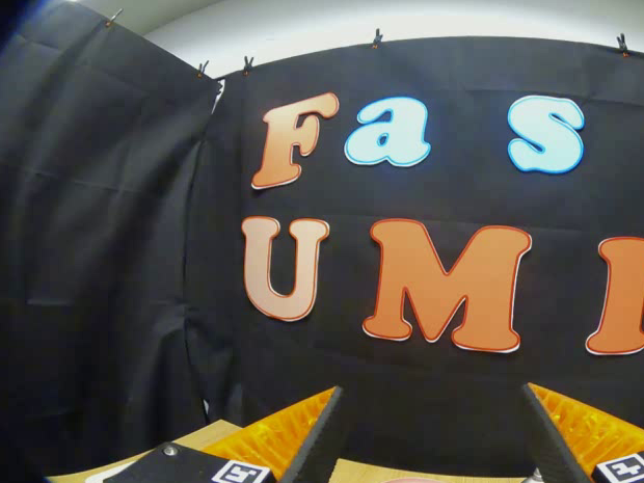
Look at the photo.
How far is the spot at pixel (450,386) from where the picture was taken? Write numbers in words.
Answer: sixty-seven centimetres
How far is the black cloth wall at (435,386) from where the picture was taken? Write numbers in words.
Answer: sixty-nine centimetres
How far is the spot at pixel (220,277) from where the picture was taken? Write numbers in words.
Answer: one hundred twelve centimetres
